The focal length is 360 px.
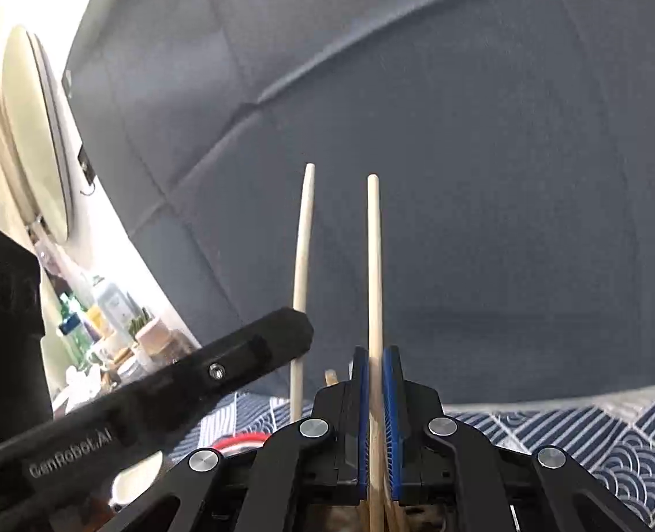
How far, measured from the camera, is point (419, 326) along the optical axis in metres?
0.274

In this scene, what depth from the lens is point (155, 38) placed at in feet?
0.842

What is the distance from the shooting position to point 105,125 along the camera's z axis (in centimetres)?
37.9

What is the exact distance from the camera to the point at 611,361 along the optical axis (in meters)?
0.195

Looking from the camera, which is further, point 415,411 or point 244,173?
point 244,173

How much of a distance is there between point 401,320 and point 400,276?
0.146 feet

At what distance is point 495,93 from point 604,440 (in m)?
0.260

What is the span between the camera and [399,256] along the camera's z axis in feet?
0.808

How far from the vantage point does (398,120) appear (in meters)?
0.193

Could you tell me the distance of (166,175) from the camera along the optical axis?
0.347m

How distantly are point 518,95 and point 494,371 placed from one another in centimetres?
21.1

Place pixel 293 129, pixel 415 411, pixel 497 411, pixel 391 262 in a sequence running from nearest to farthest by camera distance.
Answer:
pixel 415 411
pixel 293 129
pixel 391 262
pixel 497 411

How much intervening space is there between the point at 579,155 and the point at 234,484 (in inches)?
7.99

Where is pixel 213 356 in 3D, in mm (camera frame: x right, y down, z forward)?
(-37, 28, 107)

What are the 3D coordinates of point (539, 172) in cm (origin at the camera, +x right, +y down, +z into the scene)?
(11.4, -5.2, 16.4)

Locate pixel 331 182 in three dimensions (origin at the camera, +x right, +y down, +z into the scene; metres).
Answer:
(0.002, -0.058, 0.242)

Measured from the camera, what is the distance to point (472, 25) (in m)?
0.140

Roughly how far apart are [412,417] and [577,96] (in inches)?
6.64

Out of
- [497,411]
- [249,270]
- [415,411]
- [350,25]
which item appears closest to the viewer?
[415,411]

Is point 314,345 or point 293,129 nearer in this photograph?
point 293,129

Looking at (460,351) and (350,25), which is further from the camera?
(460,351)

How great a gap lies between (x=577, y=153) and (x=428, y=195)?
0.094m

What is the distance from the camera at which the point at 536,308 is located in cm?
20.9
